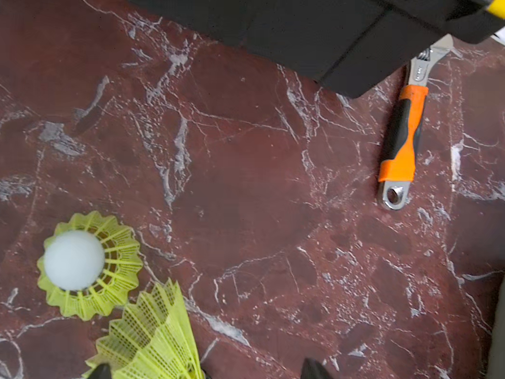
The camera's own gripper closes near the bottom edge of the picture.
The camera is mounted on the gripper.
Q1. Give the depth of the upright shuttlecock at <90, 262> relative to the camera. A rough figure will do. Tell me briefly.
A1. About 147 mm from the camera.

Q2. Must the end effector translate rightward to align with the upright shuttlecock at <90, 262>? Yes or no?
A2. No.

